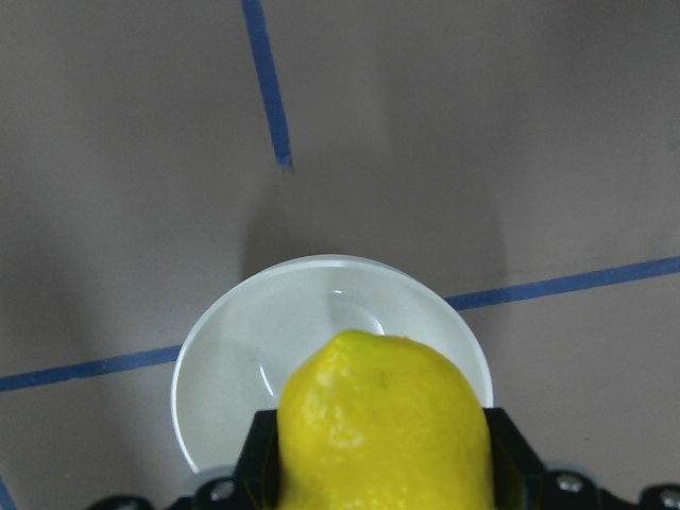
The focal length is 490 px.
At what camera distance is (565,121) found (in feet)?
0.847

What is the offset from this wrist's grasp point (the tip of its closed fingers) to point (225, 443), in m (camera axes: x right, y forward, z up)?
(-0.073, 0.098, -0.041)

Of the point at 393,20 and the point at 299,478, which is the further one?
the point at 393,20

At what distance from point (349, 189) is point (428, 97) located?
63mm

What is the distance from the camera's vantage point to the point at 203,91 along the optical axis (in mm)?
256

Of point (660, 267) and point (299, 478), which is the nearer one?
point (299, 478)

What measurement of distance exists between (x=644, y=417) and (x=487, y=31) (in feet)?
0.825

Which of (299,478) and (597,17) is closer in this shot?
(299,478)

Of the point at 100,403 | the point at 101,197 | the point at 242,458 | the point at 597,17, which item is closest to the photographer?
the point at 242,458

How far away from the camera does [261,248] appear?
28.0 centimetres

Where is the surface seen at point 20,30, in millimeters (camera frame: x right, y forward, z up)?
(-163, 248, 114)

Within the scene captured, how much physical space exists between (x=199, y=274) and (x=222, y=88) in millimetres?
104

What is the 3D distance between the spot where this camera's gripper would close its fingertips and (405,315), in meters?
0.119

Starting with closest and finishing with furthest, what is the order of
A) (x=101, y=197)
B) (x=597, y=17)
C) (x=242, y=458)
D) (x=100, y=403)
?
(x=242, y=458), (x=597, y=17), (x=101, y=197), (x=100, y=403)

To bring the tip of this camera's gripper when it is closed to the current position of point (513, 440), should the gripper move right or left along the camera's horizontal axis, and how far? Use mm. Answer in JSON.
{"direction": "right", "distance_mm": 33}

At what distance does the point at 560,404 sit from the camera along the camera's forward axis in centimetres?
30.6

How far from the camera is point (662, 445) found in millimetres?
315

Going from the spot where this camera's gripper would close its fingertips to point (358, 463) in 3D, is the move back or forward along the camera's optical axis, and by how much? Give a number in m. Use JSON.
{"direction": "back", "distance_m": 0.031}

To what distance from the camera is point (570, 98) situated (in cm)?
25.5

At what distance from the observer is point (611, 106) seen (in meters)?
0.256

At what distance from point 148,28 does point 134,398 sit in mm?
215

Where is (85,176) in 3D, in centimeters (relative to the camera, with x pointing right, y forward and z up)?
(-14.0, 26.9, 4.3)

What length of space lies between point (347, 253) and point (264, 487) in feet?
0.565

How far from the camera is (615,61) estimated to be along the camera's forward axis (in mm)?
249

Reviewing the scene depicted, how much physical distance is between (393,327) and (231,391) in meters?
0.096

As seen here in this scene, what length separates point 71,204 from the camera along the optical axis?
0.898ft

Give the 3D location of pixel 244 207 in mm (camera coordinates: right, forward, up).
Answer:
(-54, 273, 26)
